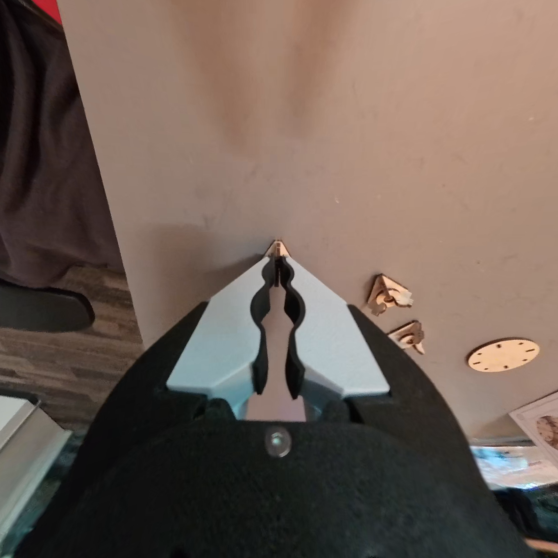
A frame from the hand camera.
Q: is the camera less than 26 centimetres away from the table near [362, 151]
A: yes
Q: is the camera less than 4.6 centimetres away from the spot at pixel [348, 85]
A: no
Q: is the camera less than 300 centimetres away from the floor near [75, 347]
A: yes
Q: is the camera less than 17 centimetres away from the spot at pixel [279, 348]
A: no
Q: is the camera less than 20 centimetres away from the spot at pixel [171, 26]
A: yes
